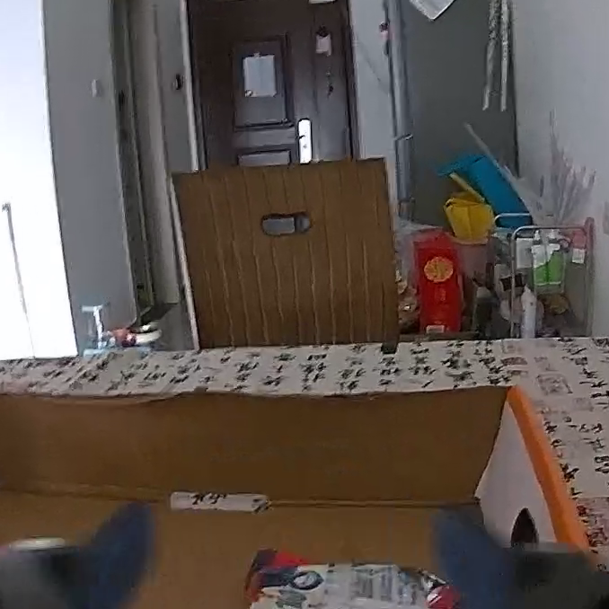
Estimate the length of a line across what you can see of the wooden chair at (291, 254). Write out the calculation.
Actual size ≈ 37.1 cm
Endpoints: (186, 261), (393, 249)
Apparent size = √((393 − 186)² + (261 − 249)²) = 207 px
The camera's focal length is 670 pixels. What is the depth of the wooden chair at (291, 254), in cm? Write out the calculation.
Distance from the camera = focal length × actual size / apparent size = 670 × 37.1 / 207 = 120.1 cm
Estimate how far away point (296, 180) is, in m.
1.188
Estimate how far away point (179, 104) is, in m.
4.284
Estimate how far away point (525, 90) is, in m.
2.544
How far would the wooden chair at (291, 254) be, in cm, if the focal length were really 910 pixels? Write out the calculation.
Distance from the camera = focal length × actual size / apparent size = 910 × 37.1 / 207 = 163.1 cm
